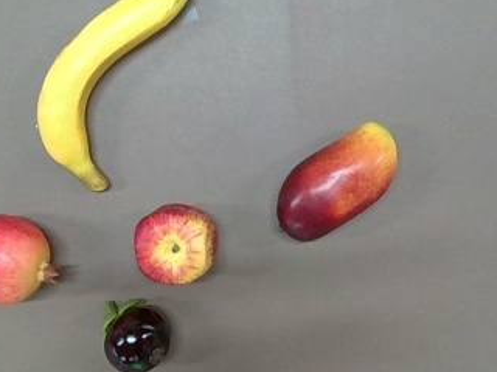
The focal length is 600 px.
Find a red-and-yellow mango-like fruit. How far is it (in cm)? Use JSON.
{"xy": [344, 177], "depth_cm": 49.4}
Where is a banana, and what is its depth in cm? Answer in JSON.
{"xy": [151, 6], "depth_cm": 48.3}
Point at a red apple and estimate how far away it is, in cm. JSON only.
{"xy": [176, 237], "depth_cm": 49.3}
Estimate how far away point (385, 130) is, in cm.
51.0
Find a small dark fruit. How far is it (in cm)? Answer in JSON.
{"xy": [137, 330], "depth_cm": 52.4}
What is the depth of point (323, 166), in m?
0.498
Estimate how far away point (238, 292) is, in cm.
56.6
